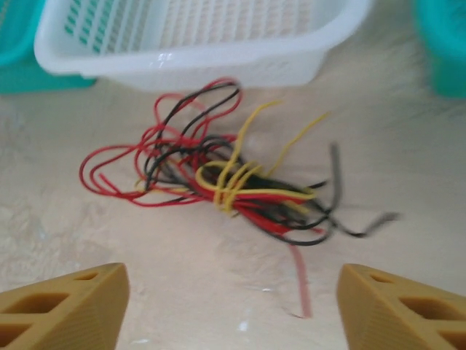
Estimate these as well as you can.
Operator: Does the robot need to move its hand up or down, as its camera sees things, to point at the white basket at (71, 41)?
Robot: Move the hand up.
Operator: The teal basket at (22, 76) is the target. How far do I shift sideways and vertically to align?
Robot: Move the gripper 9.2 inches left and 1.1 inches up.
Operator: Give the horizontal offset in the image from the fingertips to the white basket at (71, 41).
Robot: It comes to 5.9 inches left.
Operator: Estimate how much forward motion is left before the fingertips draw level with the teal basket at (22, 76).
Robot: Still 10.0 inches.
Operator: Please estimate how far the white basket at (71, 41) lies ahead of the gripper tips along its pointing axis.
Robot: Something like 8.5 inches.
